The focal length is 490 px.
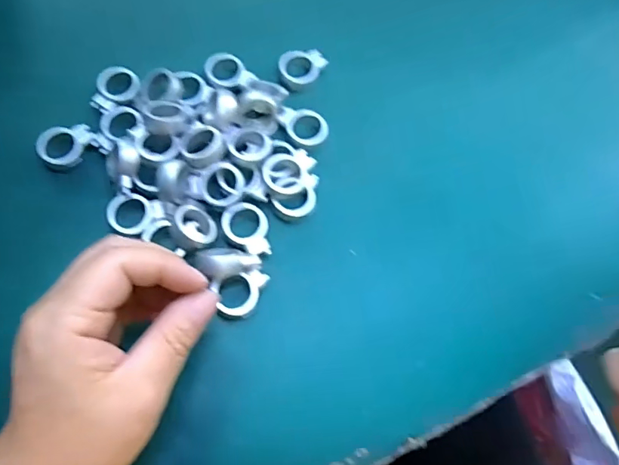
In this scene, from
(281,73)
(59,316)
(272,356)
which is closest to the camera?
(59,316)

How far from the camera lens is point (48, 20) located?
0.36 m

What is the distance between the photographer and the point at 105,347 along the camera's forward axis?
0.19 meters

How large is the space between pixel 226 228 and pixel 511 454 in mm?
310

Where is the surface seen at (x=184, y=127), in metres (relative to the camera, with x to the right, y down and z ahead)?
(-0.078, -0.064, 0.293)

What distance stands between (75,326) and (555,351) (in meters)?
0.26

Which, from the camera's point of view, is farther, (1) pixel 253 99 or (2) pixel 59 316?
(1) pixel 253 99

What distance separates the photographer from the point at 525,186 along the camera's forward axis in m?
0.35

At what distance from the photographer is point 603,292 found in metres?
0.32

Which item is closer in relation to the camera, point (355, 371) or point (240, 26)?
point (355, 371)

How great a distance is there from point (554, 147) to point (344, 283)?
0.610 feet

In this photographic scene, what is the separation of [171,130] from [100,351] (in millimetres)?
148

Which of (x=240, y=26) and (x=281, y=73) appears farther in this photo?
(x=240, y=26)

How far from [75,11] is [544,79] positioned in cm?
36.6

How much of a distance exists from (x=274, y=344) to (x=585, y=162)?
0.25 m

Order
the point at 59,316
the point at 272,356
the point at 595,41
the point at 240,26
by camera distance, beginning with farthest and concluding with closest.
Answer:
1. the point at 240,26
2. the point at 595,41
3. the point at 272,356
4. the point at 59,316

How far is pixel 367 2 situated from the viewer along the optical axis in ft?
1.51

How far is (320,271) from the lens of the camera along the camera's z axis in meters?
0.30

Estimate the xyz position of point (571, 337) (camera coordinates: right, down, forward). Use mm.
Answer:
(149, 61, 308)

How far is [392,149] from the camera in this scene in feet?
1.14

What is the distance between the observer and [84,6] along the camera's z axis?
1.250ft

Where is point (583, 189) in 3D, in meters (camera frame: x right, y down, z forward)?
(0.182, -0.029, 0.359)

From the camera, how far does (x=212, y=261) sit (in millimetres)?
267
